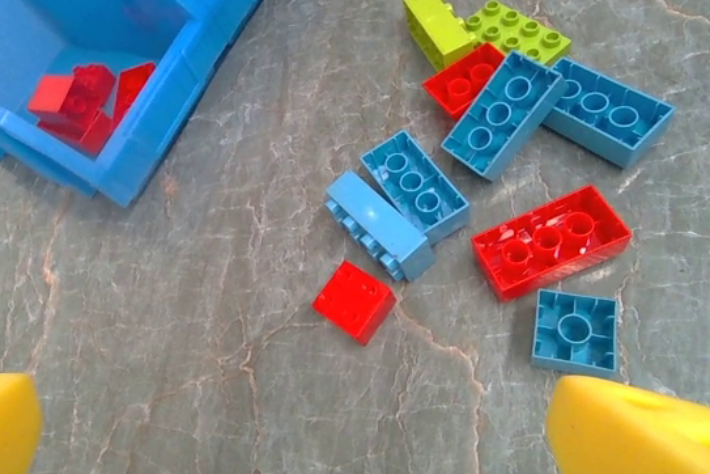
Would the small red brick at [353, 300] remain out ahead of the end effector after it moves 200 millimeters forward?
no
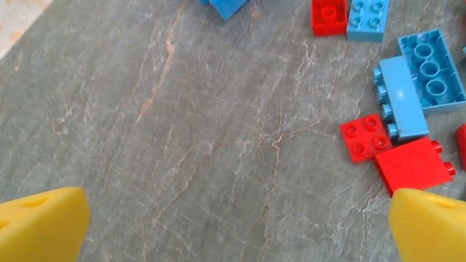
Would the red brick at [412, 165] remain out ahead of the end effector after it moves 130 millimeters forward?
no
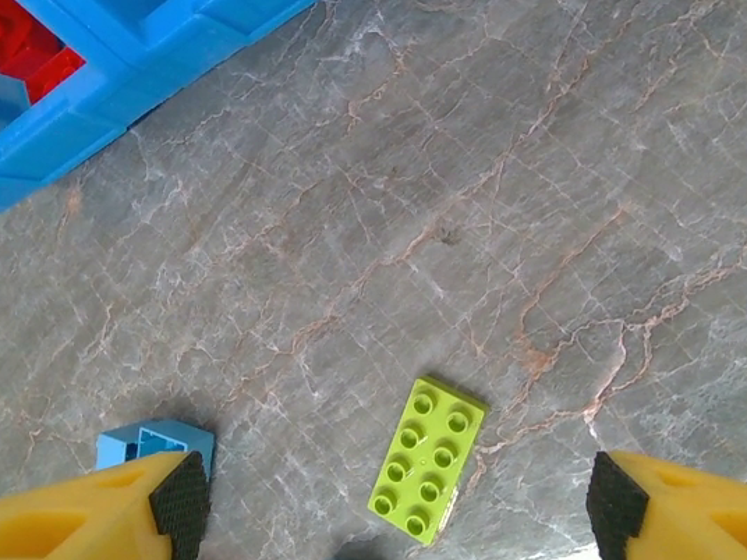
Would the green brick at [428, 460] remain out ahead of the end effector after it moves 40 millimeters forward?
yes
